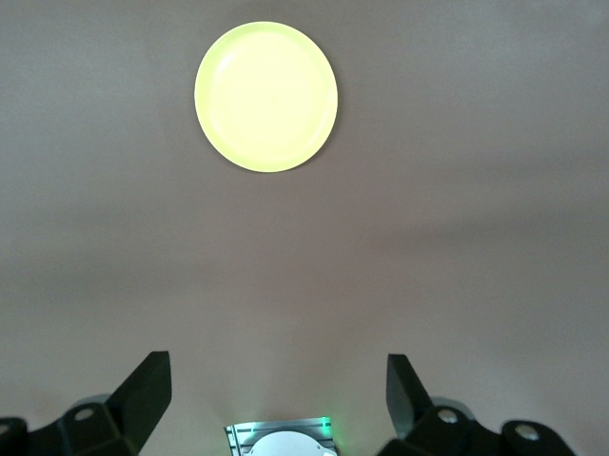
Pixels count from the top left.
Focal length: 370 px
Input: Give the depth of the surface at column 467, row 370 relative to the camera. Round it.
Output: 62 cm
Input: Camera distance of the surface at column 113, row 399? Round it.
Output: 11 cm
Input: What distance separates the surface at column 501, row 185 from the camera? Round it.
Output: 52 cm
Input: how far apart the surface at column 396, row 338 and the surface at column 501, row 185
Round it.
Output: 29 cm
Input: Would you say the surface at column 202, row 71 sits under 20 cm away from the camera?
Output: no
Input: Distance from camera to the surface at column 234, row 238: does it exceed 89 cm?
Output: no
